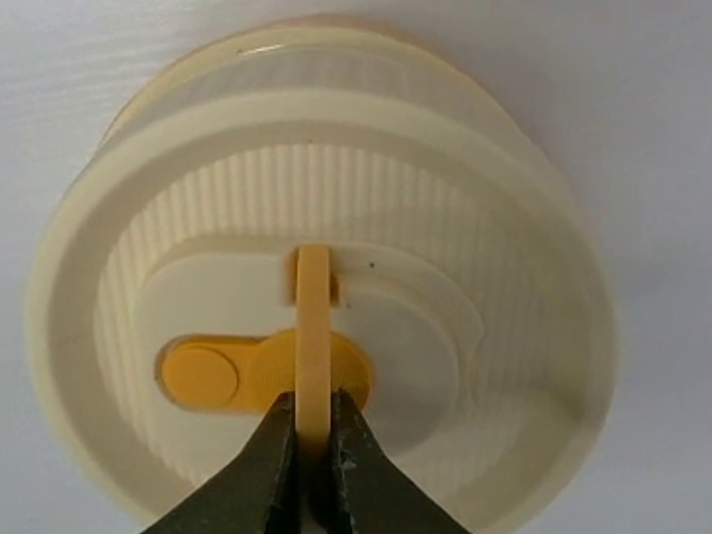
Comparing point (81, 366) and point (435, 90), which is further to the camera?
point (81, 366)

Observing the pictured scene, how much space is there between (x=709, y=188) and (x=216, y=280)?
0.148m

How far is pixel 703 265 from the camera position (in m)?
0.227

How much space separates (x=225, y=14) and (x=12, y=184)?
80 millimetres

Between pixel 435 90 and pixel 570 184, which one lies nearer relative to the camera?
pixel 435 90

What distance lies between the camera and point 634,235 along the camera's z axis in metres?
0.224

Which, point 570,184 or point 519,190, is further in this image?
point 570,184

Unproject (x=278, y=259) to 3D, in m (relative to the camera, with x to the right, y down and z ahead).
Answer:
(-0.014, -0.001, 0.140)

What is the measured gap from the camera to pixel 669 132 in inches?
8.35

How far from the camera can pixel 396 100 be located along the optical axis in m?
0.124

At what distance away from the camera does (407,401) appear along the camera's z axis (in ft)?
0.498

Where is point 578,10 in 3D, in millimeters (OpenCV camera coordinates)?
(57, -65, 200)

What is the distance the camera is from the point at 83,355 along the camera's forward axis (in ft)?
0.509

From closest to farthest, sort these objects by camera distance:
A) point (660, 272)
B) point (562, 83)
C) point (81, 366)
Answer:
point (81, 366)
point (562, 83)
point (660, 272)

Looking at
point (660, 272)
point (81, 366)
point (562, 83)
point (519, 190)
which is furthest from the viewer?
point (660, 272)

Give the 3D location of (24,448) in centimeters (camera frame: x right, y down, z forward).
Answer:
(-11.5, 6.3, 25.9)

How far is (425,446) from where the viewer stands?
0.159 m

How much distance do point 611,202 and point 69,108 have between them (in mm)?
154

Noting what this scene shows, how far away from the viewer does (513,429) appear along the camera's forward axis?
0.159 meters

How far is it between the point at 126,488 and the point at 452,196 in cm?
9.6

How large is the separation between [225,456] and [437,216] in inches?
2.74

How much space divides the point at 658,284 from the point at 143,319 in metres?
0.155

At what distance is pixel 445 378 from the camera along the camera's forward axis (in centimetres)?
14.9
